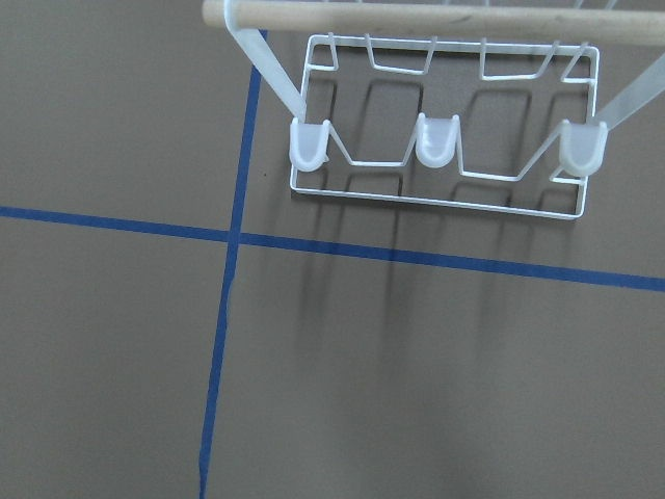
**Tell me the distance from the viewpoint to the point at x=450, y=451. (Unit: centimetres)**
37.6 cm

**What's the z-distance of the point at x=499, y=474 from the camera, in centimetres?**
36.9 cm

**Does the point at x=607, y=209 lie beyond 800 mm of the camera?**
No

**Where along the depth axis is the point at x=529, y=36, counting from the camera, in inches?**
8.6 in

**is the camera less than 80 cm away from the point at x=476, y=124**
Yes

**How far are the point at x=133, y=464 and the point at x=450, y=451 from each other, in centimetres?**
27.3 cm

